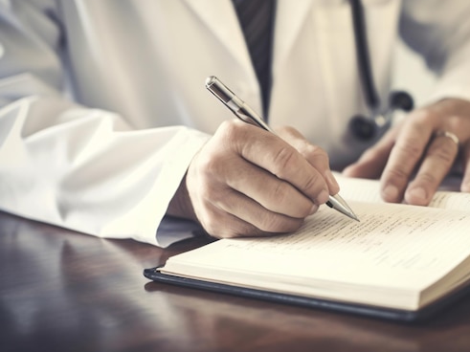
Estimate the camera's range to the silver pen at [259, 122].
It's about 23.9in away.
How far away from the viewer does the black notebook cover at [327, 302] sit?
Roughly 18.9in from the viewpoint.
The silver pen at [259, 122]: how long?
Best guess, 5.5in.
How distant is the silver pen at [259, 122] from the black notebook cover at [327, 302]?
Somewhere around 6.6in.
